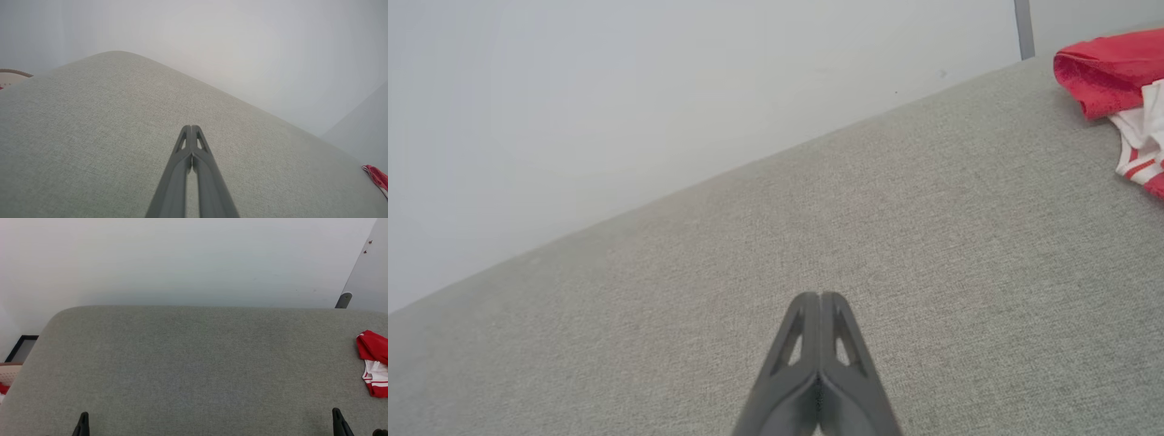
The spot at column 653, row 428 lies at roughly 228 millimetres from the camera.
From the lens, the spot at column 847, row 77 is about 601 millimetres away.
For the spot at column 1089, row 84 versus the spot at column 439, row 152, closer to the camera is the spot at column 1089, row 84.
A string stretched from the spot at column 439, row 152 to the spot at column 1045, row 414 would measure 777 millimetres.
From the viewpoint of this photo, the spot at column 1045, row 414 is 157 millimetres away.
